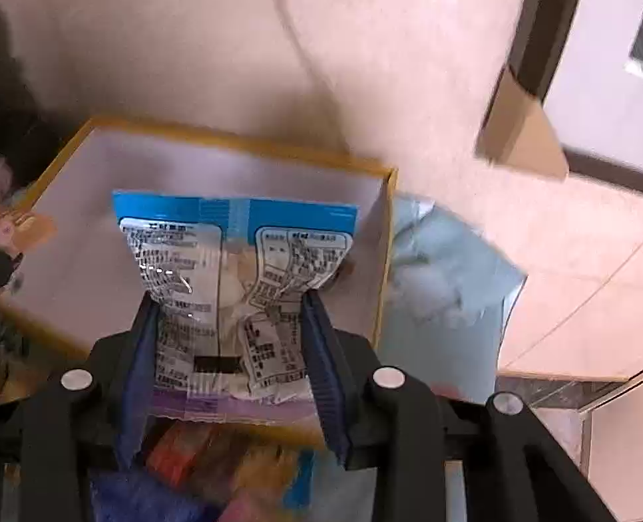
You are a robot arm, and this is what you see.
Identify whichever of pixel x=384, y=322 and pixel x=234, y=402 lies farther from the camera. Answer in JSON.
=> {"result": "pixel x=384, y=322"}
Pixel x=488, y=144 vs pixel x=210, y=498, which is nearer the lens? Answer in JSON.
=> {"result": "pixel x=210, y=498"}
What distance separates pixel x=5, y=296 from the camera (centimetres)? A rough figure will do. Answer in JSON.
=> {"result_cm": 29}
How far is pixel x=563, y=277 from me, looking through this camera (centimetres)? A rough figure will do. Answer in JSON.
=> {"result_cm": 55}
